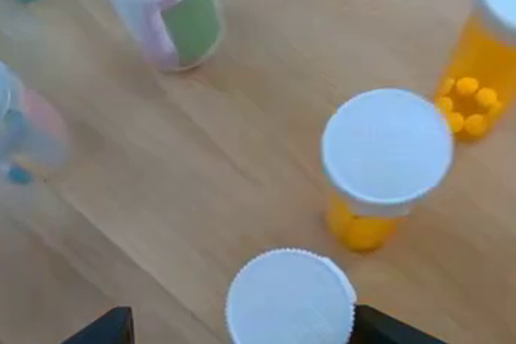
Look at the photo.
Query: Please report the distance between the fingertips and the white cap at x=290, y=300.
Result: approximately 0.014 metres
